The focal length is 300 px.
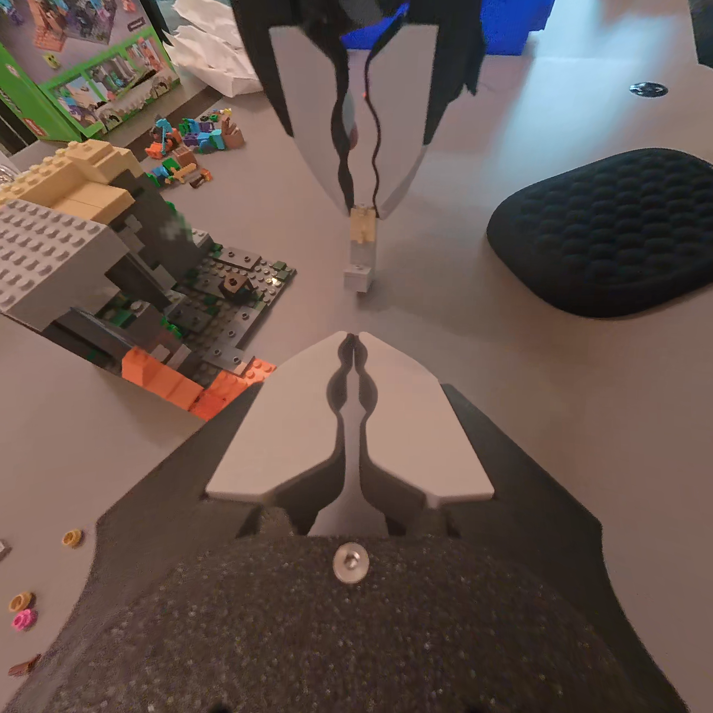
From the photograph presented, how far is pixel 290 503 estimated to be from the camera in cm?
6.6

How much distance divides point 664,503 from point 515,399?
0.077 metres

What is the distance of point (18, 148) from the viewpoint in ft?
4.407

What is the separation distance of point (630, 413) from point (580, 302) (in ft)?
0.234

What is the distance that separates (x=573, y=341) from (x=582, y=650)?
0.189 m

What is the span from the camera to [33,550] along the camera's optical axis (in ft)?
0.510

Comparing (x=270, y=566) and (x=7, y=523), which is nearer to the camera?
(x=270, y=566)

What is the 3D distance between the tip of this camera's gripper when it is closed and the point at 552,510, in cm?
10.1

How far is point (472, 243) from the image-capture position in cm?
23.8

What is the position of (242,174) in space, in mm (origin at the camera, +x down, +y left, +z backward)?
(-191, 120, -315)

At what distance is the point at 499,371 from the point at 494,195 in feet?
0.575

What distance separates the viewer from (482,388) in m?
0.179

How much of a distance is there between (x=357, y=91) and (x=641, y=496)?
497 mm

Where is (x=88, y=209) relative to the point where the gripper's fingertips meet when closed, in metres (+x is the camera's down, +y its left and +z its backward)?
(-0.065, 0.134, -0.007)

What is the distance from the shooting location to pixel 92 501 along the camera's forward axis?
16.6 cm

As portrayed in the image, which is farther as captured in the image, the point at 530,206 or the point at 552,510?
the point at 530,206

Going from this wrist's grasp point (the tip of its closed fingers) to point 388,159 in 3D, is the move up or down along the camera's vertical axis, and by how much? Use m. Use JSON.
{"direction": "up", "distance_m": 0.091}

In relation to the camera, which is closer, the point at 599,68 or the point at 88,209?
the point at 88,209

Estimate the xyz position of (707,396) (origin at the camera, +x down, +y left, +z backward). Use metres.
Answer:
(0.022, -0.193, -0.164)

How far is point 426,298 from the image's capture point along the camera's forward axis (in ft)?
0.706

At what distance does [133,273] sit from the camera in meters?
0.189

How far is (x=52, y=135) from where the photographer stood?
0.380 meters

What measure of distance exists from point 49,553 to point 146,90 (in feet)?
1.817

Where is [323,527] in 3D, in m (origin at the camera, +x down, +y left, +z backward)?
(0.086, 0.017, -0.150)

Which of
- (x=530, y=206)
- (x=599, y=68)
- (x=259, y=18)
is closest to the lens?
(x=259, y=18)

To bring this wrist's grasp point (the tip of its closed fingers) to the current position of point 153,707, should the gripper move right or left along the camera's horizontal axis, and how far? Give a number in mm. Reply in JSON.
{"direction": "left", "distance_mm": 23}

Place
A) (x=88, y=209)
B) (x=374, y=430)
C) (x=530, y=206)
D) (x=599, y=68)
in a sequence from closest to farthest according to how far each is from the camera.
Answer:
(x=374, y=430), (x=88, y=209), (x=530, y=206), (x=599, y=68)
